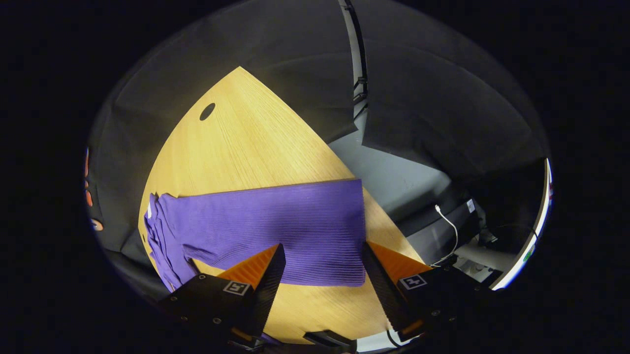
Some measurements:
The table at (x=251, y=147) sits 8.2 inches from the camera.
The spot at pixel (x=333, y=131) sits 36.6 inches from the camera.
The grey floor at (x=393, y=182) sits 33.2 inches from the camera.
The spot at pixel (x=331, y=208) sits 6.3 inches from the camera.
The spot at pixel (x=324, y=81) sits 19.3 inches from the camera.
The spot at pixel (x=298, y=145) sits 7.4 inches from the camera.
Between the grey floor at (x=393, y=182) and the table at (x=251, y=147), the distance is 33.0 inches.
